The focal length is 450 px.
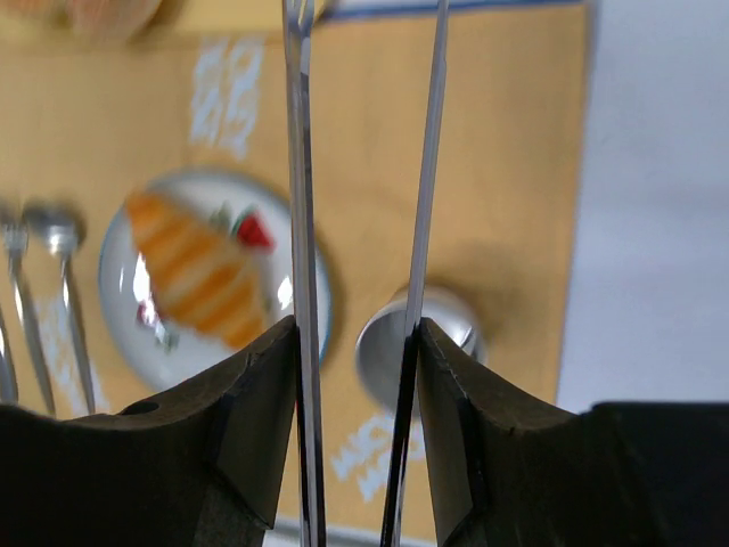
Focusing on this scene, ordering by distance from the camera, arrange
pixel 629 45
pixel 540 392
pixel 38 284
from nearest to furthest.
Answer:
1. pixel 629 45
2. pixel 540 392
3. pixel 38 284

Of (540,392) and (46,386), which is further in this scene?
(46,386)

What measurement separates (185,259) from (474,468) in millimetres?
305

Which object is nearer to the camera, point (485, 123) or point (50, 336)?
point (485, 123)

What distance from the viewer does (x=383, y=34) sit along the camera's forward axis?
30.2 cm

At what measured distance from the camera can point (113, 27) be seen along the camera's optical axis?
306mm

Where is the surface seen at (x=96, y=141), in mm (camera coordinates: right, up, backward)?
(-229, 107, -366)

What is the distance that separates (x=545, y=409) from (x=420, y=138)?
26.5cm

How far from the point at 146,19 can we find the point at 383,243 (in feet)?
0.754

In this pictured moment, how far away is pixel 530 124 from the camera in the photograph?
29.6 cm

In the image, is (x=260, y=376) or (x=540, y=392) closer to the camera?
(x=260, y=376)

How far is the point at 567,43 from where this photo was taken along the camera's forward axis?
0.282 metres

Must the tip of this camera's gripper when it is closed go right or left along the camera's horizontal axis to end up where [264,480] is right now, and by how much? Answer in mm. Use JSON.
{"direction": "left", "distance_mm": 19}

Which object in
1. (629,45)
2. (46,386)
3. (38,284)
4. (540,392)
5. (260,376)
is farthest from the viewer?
(46,386)

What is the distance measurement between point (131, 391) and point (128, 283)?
110mm

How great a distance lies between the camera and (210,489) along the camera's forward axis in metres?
0.069

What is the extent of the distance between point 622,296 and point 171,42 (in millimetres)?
377

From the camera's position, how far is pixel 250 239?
1.145 feet

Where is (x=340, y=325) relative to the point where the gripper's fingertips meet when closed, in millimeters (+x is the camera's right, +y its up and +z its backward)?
(-21, -24, -206)

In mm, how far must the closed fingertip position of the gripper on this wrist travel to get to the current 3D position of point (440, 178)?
193

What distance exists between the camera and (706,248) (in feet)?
0.957

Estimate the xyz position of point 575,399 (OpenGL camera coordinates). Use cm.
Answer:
(15.1, -9.6, -33.1)

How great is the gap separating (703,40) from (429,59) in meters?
0.165

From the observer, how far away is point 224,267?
1.088ft

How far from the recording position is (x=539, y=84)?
0.290 meters

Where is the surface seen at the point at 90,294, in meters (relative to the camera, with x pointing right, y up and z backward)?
(-0.255, -0.021, -0.400)

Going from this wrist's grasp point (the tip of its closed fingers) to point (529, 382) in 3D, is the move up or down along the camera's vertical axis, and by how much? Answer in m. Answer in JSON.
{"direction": "down", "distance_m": 0.065}
